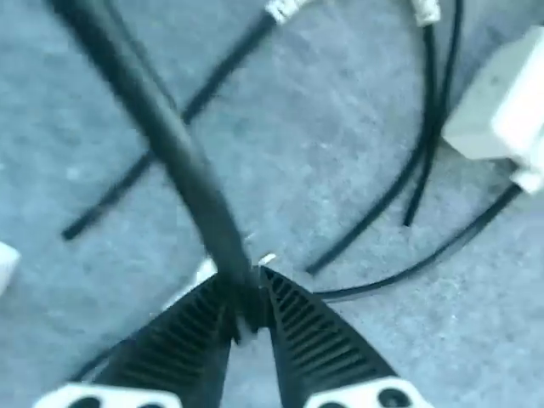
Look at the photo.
Q: Camera-to-spot at [345, 54] range?
A: 0.17 meters
Q: Camera-to-spot at [185, 247] range?
A: 0.17 meters
Q: Camera-to-spot at [89, 175] range?
A: 0.16 meters
Q: Camera-to-spot at [12, 304] range?
A: 0.17 meters
Q: Camera-to-spot at [456, 354] range?
A: 0.18 meters
Q: Camera-to-spot at [121, 138] range?
A: 0.16 meters
Q: need distance the spot at [456, 354] to the spot at [185, 247]
A: 0.14 meters
Q: If I'm looking through this camera, how far away is the spot at [39, 81]?
A: 0.16 meters
